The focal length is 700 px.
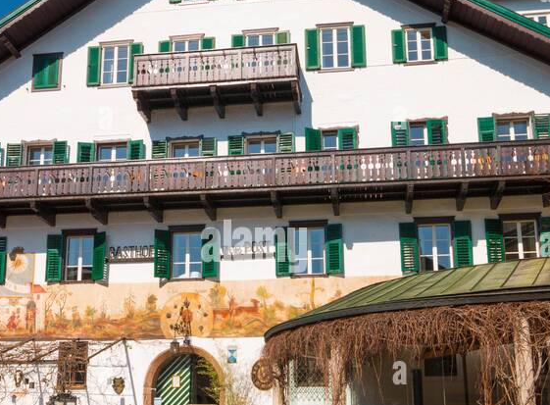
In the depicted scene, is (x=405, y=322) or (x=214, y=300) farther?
(x=214, y=300)

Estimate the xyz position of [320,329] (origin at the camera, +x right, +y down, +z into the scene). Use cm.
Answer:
(92, 261, 1414)

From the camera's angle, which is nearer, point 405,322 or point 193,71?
point 405,322

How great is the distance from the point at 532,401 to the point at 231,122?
1452cm

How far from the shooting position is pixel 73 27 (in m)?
25.7

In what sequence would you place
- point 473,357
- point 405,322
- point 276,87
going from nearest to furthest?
point 405,322 → point 473,357 → point 276,87

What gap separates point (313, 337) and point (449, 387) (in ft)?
23.5

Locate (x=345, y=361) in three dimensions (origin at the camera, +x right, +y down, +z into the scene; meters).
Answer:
(1.39, 3.14, 13.50)

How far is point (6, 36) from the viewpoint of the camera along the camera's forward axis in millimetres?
24956

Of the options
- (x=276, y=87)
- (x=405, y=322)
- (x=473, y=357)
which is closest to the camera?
(x=405, y=322)

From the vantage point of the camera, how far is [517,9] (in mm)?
25706

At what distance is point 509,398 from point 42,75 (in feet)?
64.8

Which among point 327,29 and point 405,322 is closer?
point 405,322

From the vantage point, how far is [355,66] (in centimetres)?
2374

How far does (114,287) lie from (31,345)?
309 centimetres

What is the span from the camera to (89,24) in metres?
25.7

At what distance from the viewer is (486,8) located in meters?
22.4

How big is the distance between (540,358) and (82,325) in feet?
47.0

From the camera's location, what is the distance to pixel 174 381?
2139 cm

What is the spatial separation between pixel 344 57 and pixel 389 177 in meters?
5.24

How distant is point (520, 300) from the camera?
11960 millimetres

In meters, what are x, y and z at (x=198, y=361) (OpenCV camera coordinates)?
(-2.43, 5.05, 21.60)

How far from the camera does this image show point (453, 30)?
23.8 m
